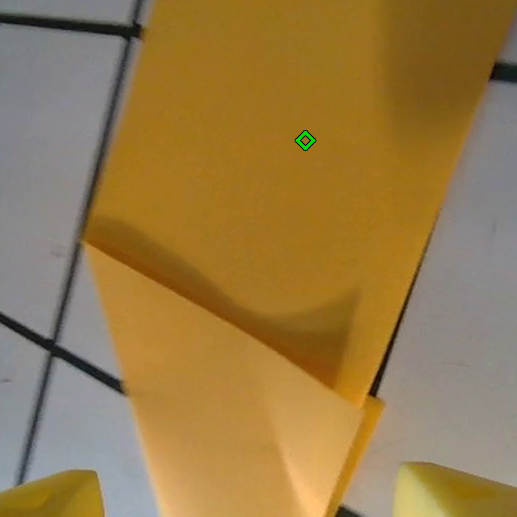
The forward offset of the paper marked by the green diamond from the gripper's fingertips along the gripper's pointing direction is 69 millimetres.
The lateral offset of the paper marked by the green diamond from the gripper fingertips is 15 millimetres right.
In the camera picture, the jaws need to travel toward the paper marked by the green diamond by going up.
